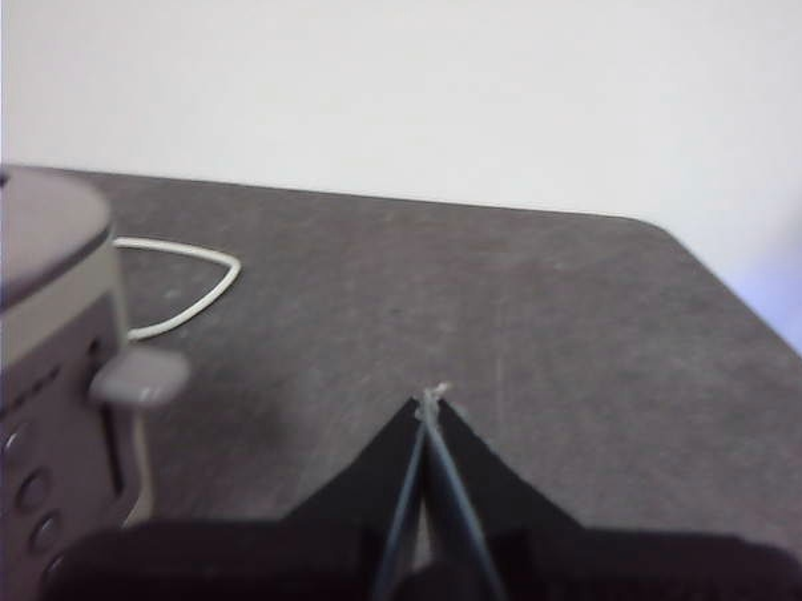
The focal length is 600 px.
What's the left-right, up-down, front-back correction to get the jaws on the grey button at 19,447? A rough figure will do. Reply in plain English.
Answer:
Roughly 13 cm left, 4 cm down and 4 cm forward.
